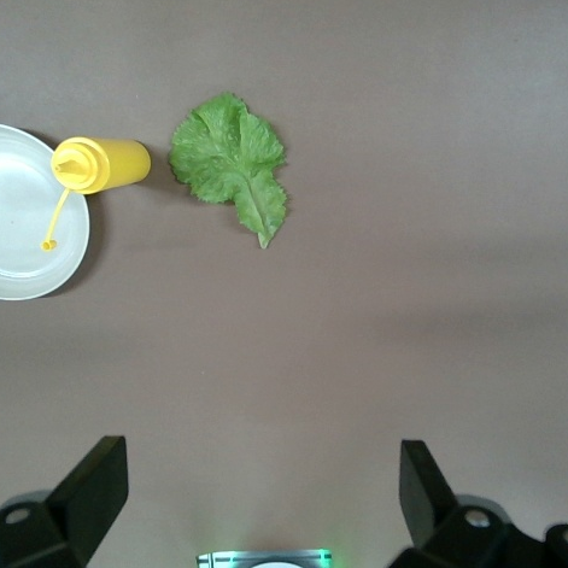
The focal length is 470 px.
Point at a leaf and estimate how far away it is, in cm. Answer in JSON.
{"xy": [227, 154], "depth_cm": 51.2}
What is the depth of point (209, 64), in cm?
49.9
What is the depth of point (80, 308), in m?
0.57
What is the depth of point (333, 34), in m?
0.49
